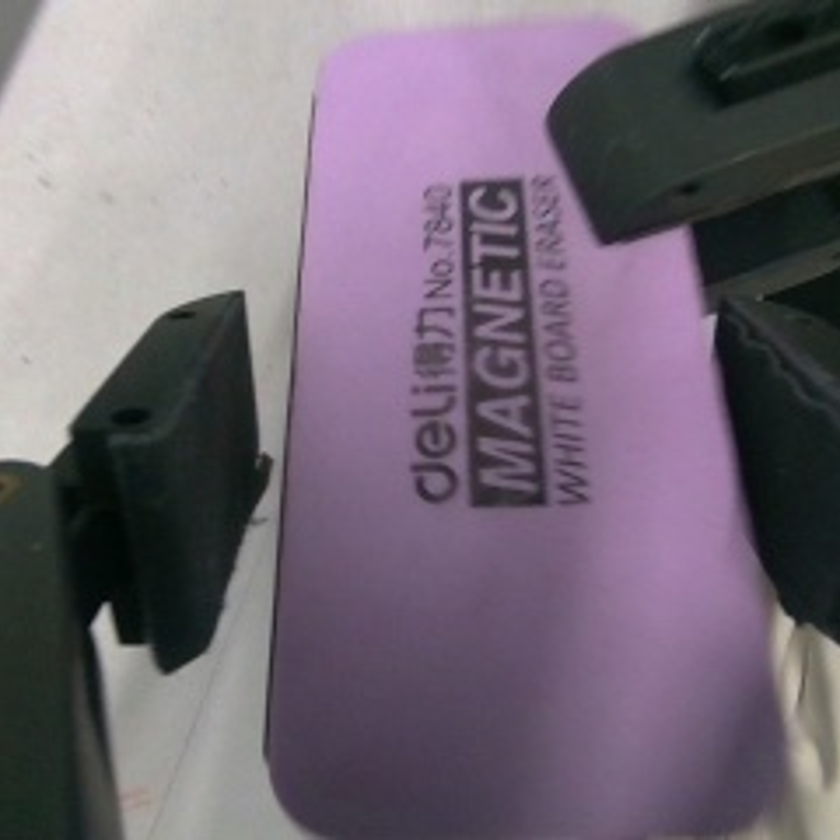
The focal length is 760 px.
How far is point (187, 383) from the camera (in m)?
0.086
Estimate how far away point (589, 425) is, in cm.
9.6
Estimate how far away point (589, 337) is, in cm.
9.9
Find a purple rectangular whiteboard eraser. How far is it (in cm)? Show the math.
Location: (523, 677)
Opposite edges: (292, 427), (726, 427)
Apparent size = 726 - 292 = 434 px
Actual size ≈ 5.5 cm
Distance from the camera = focal length * actual size / apparent size = 760 * 5.5 / 434 = 9.6 cm
